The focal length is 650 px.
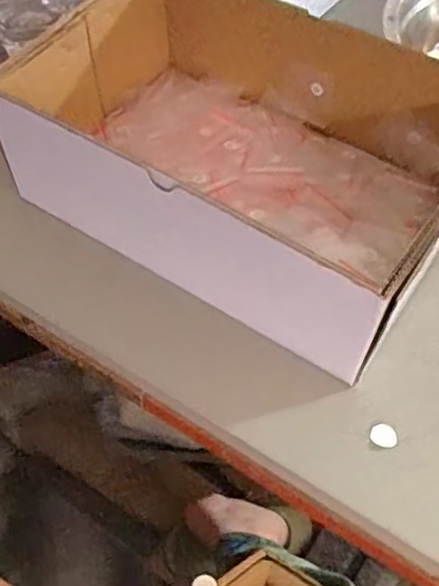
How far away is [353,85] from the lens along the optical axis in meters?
0.48

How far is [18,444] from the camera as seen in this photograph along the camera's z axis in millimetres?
1052

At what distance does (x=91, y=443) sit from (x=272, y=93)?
71.4cm

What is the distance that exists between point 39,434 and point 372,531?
787mm

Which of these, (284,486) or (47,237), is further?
(47,237)

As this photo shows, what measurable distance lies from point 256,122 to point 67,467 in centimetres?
74.5

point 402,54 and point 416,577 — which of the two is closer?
point 416,577

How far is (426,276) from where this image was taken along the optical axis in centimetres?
45.2

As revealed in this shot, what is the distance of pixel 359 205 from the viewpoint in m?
0.46

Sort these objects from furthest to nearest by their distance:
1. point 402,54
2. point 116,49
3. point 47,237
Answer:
point 47,237 > point 116,49 > point 402,54

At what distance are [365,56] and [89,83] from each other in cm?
20.2

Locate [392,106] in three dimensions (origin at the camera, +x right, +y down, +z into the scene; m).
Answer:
(0.123, -0.133, 0.467)

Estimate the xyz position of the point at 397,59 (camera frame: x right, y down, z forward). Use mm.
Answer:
(119, -157, 441)

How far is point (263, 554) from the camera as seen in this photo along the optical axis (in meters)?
0.40

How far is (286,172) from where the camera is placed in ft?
1.54

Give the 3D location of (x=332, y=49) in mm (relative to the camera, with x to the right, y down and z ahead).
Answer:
(81, -175, 470)

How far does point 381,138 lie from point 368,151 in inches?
0.69

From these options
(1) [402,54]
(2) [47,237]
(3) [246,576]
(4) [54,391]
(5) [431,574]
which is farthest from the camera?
(4) [54,391]

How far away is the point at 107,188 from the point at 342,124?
0.670 feet

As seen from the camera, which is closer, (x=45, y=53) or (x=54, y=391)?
(x=45, y=53)

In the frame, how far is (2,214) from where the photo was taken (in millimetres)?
663

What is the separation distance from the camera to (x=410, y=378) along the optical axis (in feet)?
1.34

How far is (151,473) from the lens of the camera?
1054 mm
